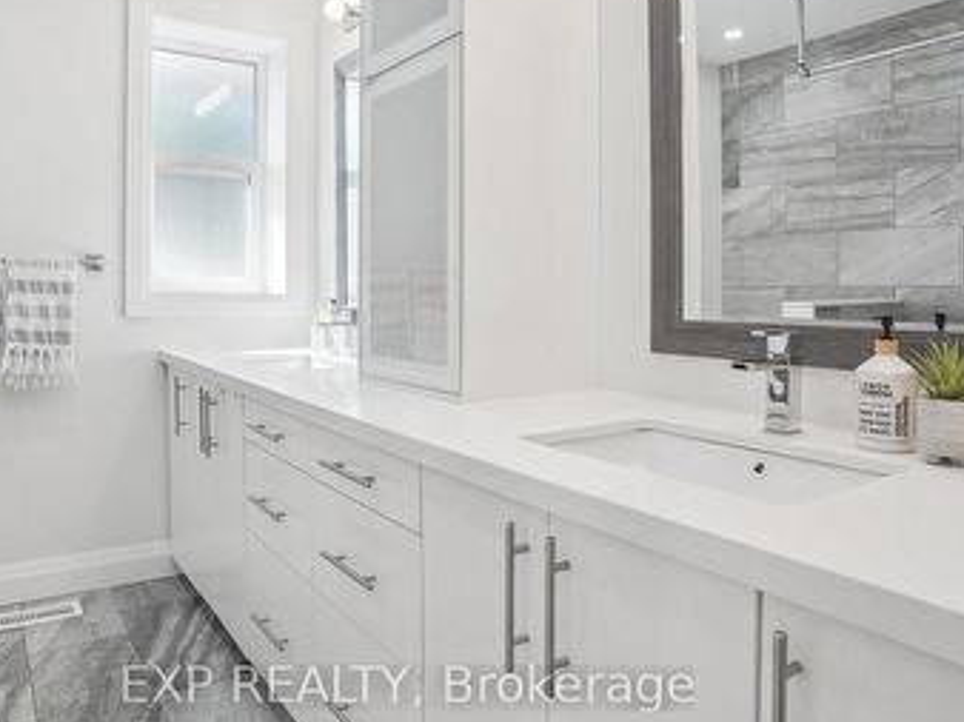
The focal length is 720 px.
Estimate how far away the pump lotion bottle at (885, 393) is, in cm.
108.8
